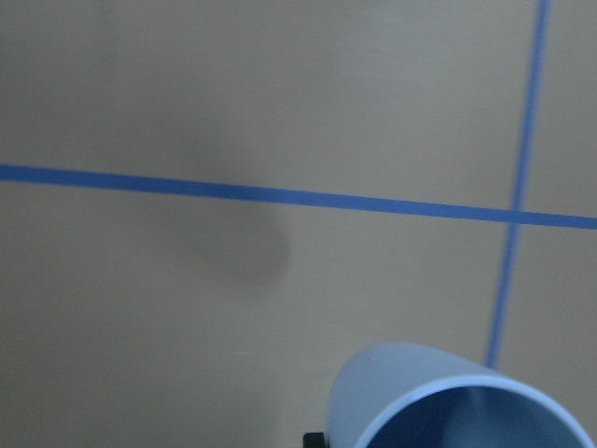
Where along the depth axis is the spot at 117,432, counting from the camera? Round it. -> Roughly 29 cm.
Where along the depth axis is the spot at 480,301, counting from the camera? Round it. -> Roughly 35 cm.
Where along the depth axis is the spot at 237,175, counting from the camera? Round it. -> Roughly 29 cm.
Where along the depth axis is the spot at 190,126, counting from the camera? Round it. -> Roughly 28 cm.
